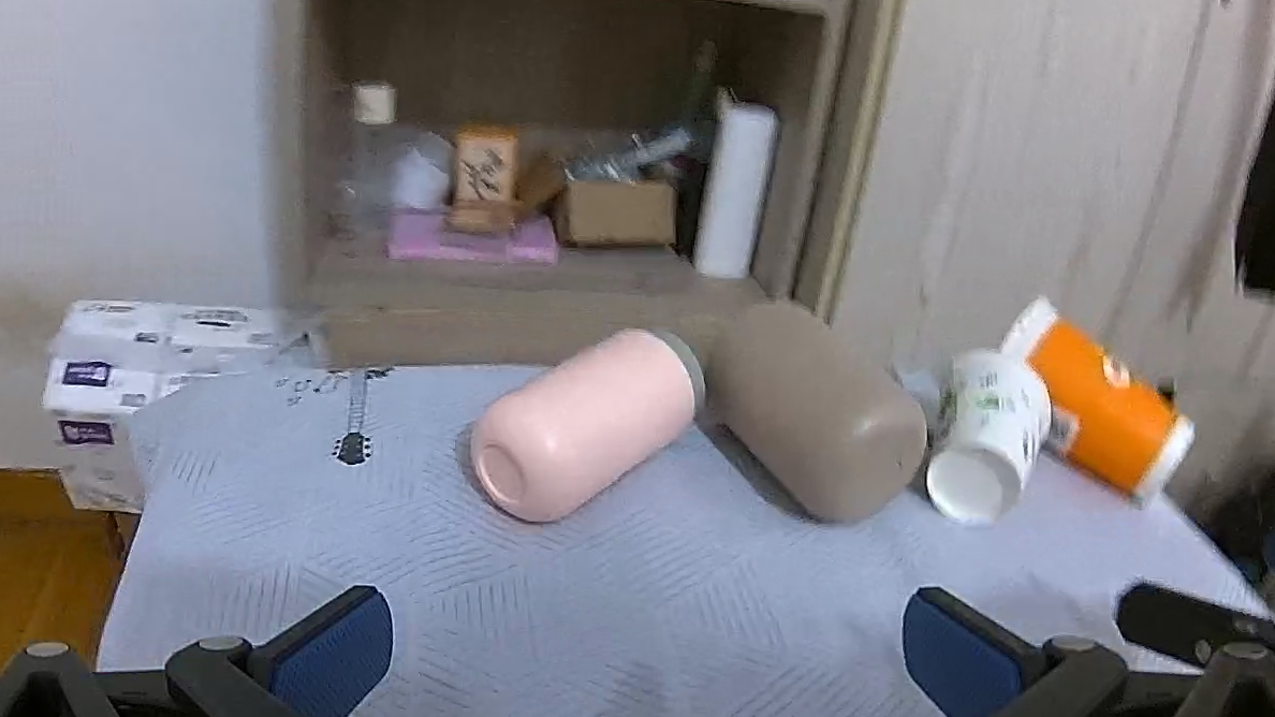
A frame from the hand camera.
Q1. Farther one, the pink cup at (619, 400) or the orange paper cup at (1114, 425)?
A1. the orange paper cup

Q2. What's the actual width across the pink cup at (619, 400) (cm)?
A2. 5.8 centimeters

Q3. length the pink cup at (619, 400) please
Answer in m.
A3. 0.121 meters

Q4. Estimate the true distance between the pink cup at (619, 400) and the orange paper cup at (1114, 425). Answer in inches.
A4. 12.1 inches

